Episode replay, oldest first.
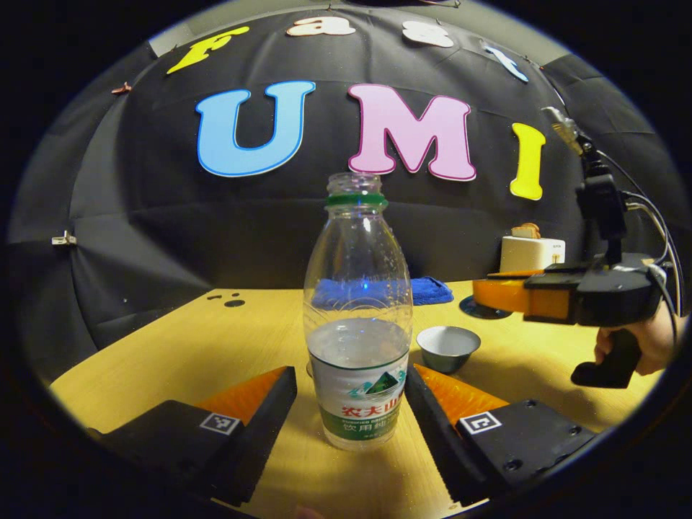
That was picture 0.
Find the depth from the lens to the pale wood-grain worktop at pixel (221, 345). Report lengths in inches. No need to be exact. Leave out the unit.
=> 13
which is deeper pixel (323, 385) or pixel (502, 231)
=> pixel (502, 231)
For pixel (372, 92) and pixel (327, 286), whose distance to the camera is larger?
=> pixel (372, 92)
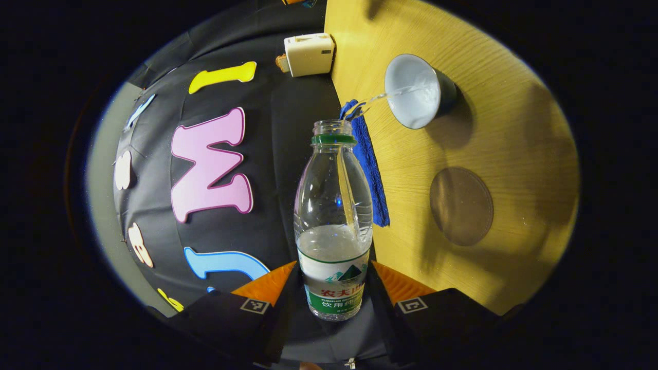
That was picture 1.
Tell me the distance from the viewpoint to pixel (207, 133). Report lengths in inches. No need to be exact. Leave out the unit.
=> 15
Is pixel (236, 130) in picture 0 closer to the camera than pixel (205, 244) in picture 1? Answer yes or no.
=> no
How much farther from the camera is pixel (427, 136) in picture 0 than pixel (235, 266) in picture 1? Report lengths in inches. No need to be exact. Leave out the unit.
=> 5
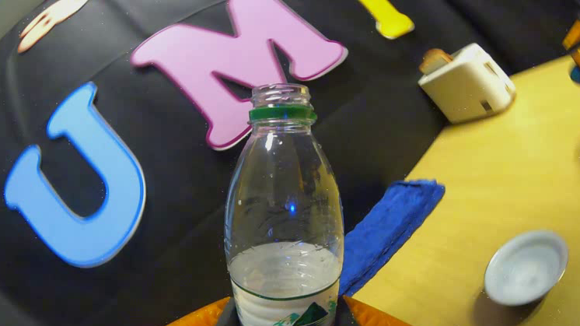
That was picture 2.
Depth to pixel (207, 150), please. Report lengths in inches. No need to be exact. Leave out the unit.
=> 16
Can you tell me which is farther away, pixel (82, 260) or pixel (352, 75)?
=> pixel (352, 75)
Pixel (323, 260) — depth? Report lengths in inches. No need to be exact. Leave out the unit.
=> 4
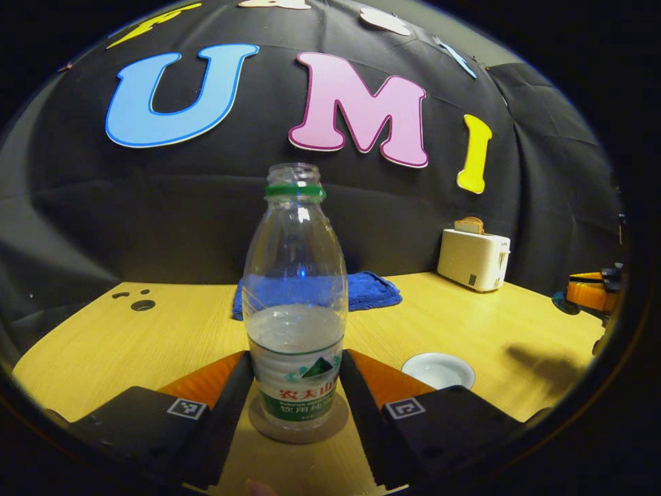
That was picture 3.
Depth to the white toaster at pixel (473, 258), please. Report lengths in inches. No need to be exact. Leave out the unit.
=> 20
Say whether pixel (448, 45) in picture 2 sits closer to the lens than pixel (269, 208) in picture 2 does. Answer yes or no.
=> no
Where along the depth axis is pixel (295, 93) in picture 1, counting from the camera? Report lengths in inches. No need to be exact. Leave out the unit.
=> 18
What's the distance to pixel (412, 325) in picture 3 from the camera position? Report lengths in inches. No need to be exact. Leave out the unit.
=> 13
